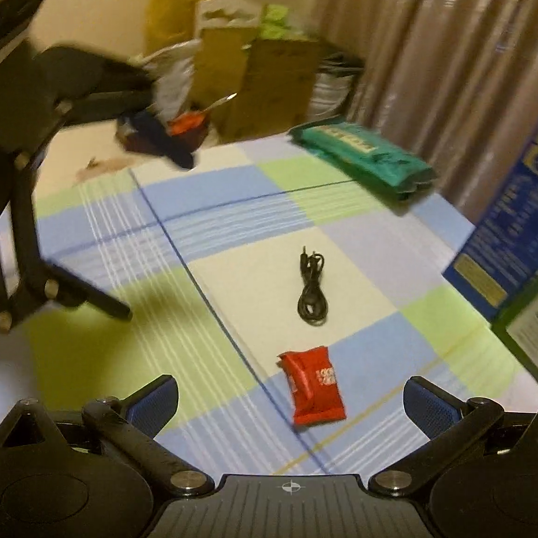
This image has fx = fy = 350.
Would pulling the green flat pack to the left bring it closer to the centre of the photo?
Answer: Yes
If the green flat pack were dragged vertically to the bottom of the photo, would the bottom-right quarter contain it?
Answer: Yes
After turning the picture upside down, would the small red snack packet at pixel [313, 390] end up nearer the top edge than the green flat pack?
Answer: Yes
